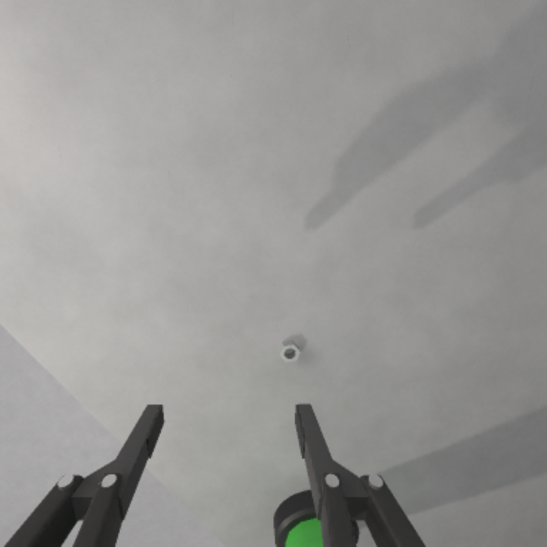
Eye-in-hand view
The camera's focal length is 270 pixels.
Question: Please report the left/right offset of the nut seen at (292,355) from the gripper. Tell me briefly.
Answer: 4.9 cm to the right, more or less.

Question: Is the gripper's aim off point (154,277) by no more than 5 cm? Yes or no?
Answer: No.

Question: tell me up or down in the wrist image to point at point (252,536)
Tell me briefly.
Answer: Should be down.

